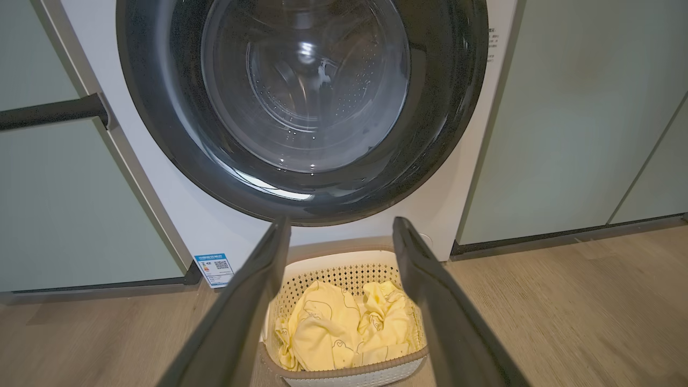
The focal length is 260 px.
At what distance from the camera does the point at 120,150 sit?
419mm

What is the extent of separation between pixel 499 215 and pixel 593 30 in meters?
0.367

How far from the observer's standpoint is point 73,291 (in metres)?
0.664

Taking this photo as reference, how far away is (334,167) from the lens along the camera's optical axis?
1.467ft

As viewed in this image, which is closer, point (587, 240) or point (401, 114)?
point (401, 114)

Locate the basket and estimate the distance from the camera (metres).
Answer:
[349,371], 0.366 metres

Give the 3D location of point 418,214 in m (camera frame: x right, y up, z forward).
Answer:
(0.158, -0.054, 0.551)

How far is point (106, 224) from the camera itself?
0.494m

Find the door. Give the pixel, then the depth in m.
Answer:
(162,135), 0.366 m

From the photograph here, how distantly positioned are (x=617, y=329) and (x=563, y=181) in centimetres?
33.2

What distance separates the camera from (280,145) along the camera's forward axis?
44.6 centimetres

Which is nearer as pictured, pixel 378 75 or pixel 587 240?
pixel 378 75

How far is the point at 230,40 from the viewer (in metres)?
0.354

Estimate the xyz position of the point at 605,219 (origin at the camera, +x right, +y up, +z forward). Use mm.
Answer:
(667, -78, 640)

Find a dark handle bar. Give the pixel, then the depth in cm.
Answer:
(54, 109), 36.6 cm

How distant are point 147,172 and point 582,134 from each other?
79.0cm

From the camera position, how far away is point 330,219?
477 mm

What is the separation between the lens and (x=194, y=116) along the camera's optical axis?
0.383m

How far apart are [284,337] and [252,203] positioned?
0.792 feet

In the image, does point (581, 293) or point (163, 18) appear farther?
point (581, 293)

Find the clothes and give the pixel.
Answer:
(344, 328)
